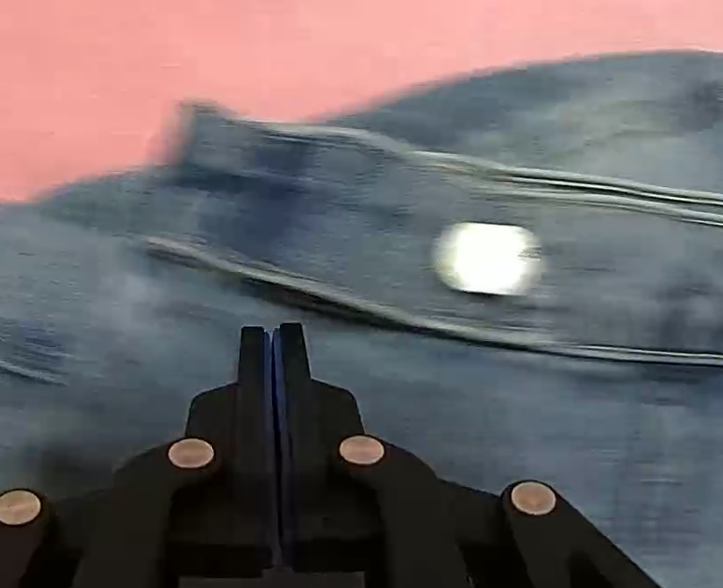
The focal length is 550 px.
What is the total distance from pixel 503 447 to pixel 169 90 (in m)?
0.124

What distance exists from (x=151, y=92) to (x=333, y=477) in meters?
0.116

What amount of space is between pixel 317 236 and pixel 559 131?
6.1 centimetres

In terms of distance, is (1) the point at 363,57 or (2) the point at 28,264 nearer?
(2) the point at 28,264

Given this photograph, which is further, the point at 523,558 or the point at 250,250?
the point at 250,250

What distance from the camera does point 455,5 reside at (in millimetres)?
150

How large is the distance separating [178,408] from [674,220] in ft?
0.381

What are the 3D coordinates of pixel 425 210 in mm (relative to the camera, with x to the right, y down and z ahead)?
(13, -17, 114)

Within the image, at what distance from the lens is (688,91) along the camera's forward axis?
11.6 centimetres

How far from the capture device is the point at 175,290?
115 millimetres

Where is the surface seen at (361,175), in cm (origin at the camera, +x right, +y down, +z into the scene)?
(0.0, -2.5, 11.5)

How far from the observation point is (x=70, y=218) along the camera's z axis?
0.116 meters

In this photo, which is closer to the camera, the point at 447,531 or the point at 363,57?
the point at 447,531

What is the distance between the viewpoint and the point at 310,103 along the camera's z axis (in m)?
0.137

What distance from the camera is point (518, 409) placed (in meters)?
0.108

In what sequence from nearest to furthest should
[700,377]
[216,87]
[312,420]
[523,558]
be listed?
[523,558] < [312,420] < [700,377] < [216,87]

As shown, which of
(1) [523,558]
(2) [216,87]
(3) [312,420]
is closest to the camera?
(1) [523,558]

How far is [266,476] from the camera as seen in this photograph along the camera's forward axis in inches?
2.99

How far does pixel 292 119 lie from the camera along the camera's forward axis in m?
0.135

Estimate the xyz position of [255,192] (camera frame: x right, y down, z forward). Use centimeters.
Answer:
(-2.3, -2.2, 11.7)

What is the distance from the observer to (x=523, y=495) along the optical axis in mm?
73

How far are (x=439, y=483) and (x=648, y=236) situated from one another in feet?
0.244

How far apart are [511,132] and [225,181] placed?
0.216 ft
